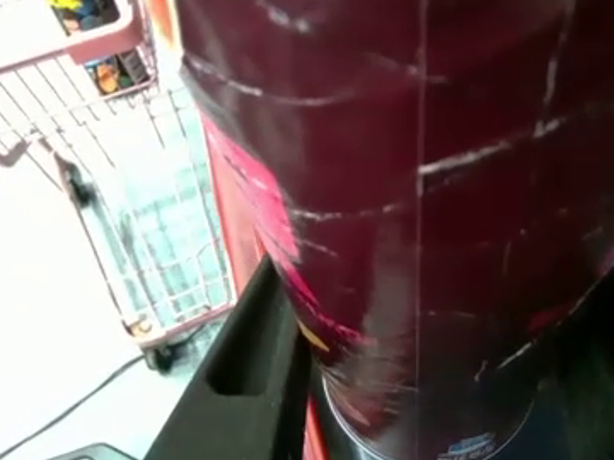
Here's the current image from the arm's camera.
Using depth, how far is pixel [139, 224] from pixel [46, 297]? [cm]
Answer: A string stretched from pixel [139, 224] to pixel [46, 297] would measure 24.8 cm.
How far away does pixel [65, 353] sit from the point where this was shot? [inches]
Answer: The range from the camera to pixel [65, 353] is 48.1 in.
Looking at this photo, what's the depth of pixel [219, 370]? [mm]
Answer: The range from the camera to pixel [219, 370] is 91 mm.
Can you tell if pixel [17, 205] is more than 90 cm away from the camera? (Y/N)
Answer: Y
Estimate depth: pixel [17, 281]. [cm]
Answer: From the lens, pixel [17, 281] is about 134.4 cm away.
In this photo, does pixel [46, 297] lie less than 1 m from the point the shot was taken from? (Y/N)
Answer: N
